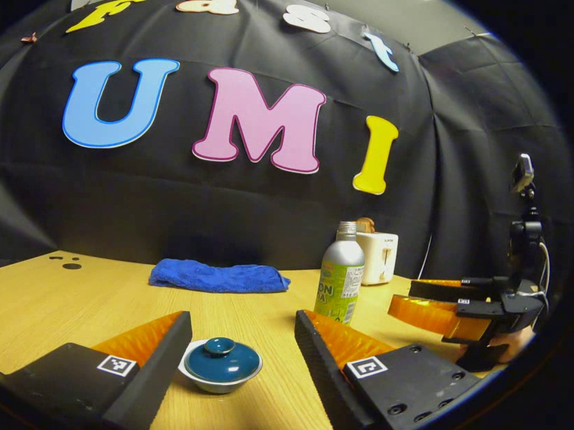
Query: How far back from the lens is the point at (395,80)? Report lengths in cm.
Result: 67.4
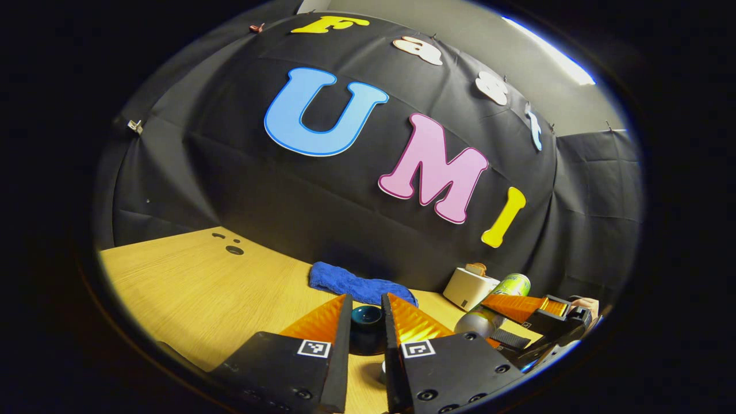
Query: How far back from the lens is the point at (218,175)? Report lengths in cm.
Result: 44.8
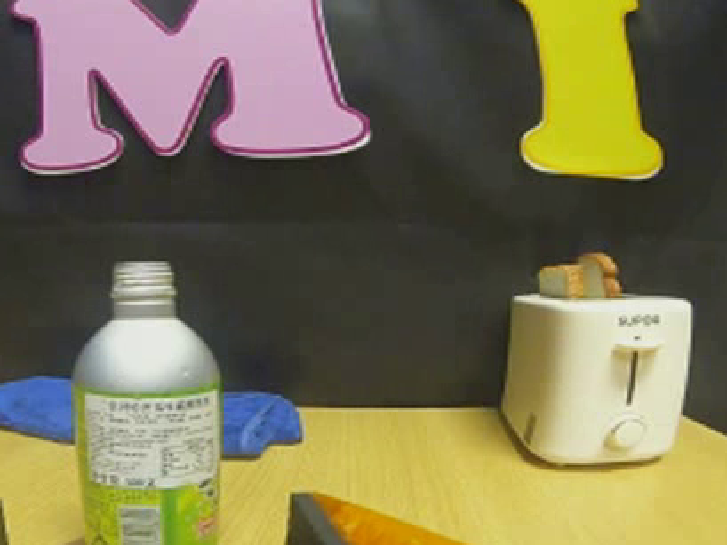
Query: How far back from the lens is the point at (41,320)? Report lengths in cm.
Result: 54.7
